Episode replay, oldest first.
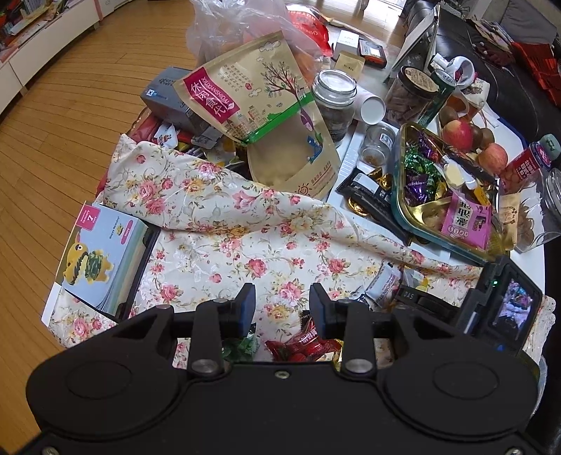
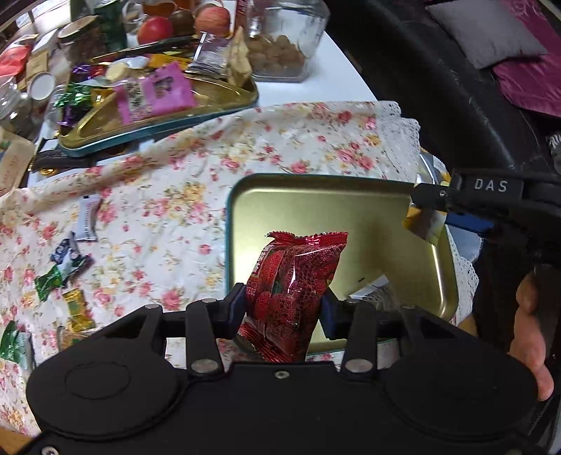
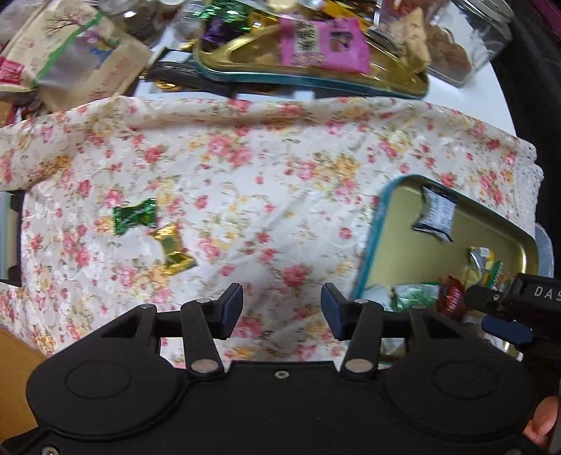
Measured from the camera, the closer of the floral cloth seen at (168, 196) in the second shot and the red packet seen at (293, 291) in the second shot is the red packet.
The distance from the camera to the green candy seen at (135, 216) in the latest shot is two hundred fifty-eight millimetres.
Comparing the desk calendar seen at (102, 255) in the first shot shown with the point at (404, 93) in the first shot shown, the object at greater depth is the point at (404, 93) in the first shot shown.
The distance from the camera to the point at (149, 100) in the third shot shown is two hundred forty-four millimetres.
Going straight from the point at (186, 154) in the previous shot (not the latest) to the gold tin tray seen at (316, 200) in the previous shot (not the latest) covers one hundred eighty-seven millimetres.
